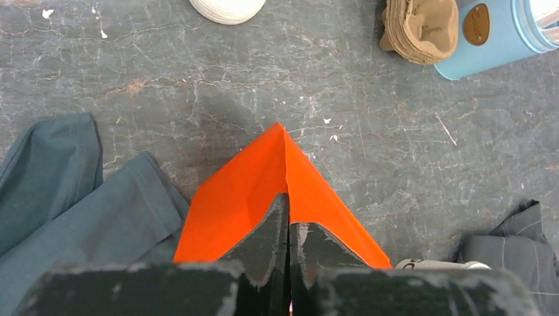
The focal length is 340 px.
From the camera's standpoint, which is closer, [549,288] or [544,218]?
[549,288]

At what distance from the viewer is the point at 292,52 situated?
1.420 ft

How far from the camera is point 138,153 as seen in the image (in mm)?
348

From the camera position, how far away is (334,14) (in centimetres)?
46.5

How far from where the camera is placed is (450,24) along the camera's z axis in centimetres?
46.6

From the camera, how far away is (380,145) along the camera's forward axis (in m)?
0.48

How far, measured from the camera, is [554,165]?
685 millimetres

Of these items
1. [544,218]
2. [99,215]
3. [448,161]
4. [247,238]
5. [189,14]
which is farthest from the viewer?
[544,218]

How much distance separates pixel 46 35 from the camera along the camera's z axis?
1.057ft

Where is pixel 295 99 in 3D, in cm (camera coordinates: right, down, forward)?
(2.0, -7.3, 42.9)

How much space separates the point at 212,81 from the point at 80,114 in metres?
0.13

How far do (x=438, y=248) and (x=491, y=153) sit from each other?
212 mm

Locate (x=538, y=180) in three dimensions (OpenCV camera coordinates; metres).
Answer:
(0.516, 0.046, 0.654)

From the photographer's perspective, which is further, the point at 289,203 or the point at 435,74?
the point at 435,74

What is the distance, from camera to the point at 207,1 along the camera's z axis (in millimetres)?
352

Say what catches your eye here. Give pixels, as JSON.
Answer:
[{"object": "orange bag", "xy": [254, 181]}]

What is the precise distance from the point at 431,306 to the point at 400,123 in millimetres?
506

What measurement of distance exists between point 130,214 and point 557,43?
0.53 metres
